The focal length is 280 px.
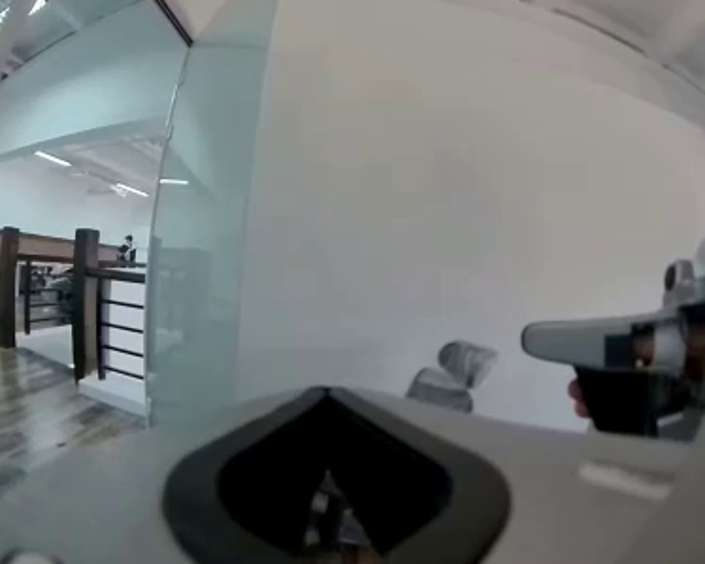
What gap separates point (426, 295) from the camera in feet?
4.481

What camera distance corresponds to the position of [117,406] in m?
1.451

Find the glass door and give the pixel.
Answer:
(206,242)

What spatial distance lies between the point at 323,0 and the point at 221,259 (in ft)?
6.176

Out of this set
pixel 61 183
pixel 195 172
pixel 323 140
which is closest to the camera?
pixel 195 172

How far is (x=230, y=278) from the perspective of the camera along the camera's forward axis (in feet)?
3.500

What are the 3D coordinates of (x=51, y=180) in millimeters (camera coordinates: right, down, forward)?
(-4399, -1398, 2641)

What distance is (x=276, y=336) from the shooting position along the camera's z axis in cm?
135.2

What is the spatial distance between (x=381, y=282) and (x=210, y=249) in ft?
2.592

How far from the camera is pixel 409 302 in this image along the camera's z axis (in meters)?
1.363

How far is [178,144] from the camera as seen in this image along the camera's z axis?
1.043 m

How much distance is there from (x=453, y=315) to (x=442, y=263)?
0.853 feet

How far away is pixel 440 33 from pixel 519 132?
2.684 ft

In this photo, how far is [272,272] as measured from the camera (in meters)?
1.352

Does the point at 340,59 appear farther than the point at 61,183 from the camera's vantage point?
No

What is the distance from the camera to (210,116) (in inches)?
40.47

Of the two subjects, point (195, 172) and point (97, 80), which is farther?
point (97, 80)

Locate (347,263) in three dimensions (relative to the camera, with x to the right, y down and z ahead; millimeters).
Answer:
(-21, -90, 1359)
